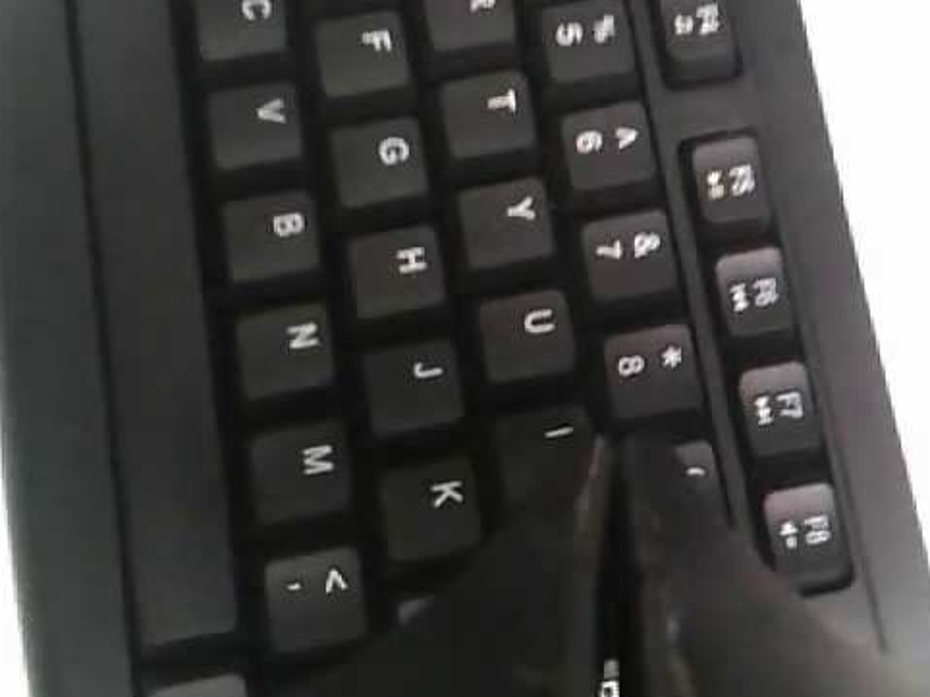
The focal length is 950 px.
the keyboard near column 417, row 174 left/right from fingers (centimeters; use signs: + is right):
-3.2
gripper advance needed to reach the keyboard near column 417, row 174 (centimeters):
5.3
